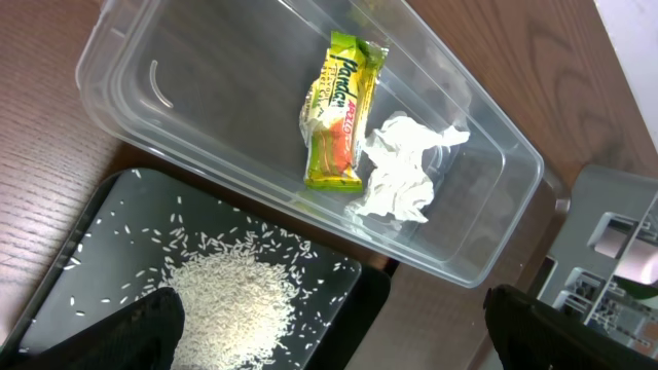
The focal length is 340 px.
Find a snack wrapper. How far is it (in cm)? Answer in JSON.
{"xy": [339, 97], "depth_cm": 24.9}
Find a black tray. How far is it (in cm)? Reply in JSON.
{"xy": [134, 200], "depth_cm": 23.7}
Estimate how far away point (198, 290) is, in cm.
27.9
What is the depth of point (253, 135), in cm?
26.7
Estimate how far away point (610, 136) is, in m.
0.564
